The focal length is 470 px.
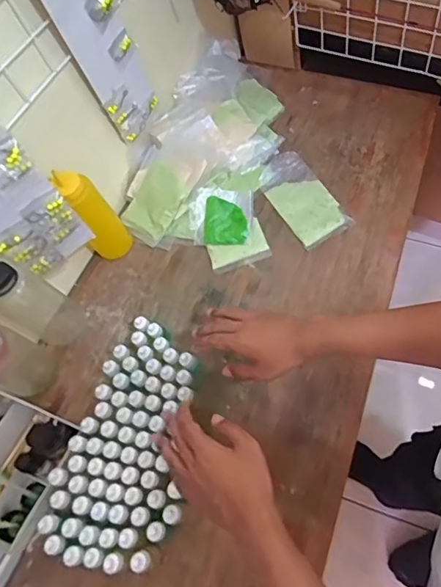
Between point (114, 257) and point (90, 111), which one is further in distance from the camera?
point (114, 257)

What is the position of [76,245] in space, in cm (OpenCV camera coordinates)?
(-20.5, -8.1, 74.1)

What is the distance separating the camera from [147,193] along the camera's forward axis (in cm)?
80.7

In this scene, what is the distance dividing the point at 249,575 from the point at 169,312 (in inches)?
13.85

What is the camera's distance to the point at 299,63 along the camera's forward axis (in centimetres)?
98.3

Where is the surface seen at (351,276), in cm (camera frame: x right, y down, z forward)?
(21.0, -3.0, 73.1)

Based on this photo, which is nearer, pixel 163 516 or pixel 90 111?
pixel 163 516

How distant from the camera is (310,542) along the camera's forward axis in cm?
62.5

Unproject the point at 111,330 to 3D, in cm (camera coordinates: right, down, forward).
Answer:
(-15.8, 4.4, 78.4)

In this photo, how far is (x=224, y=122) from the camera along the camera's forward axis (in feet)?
2.70

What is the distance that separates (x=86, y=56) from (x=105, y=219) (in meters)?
0.24

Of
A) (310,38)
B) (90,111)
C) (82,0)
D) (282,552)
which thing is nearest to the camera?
(282,552)

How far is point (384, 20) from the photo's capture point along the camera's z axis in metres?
0.78

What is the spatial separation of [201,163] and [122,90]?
0.548ft

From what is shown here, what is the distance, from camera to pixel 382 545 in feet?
4.03

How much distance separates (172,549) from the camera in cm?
65.1

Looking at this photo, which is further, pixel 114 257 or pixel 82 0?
pixel 114 257

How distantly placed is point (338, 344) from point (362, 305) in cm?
21.8

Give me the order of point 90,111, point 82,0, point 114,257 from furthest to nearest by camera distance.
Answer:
point 114,257 > point 90,111 > point 82,0

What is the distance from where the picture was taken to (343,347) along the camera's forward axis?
51.8 cm

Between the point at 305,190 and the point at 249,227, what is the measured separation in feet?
0.41

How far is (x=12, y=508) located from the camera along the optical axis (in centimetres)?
69.8

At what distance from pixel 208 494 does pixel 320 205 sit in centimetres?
46.7
